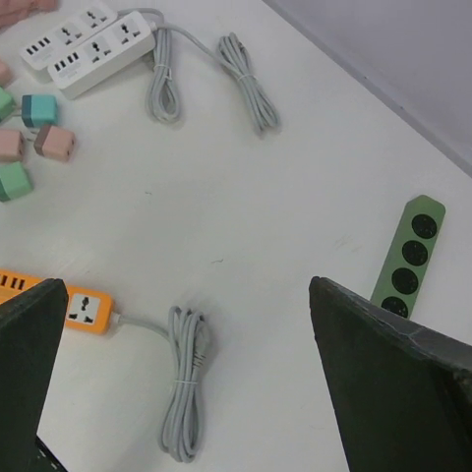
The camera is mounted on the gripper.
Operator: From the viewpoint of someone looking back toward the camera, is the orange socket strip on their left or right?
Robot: Right.
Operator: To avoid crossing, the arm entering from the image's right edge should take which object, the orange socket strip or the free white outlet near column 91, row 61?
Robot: The free white outlet.
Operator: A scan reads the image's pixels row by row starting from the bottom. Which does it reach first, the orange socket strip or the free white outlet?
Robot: The orange socket strip.
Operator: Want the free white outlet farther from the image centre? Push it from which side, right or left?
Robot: Right.
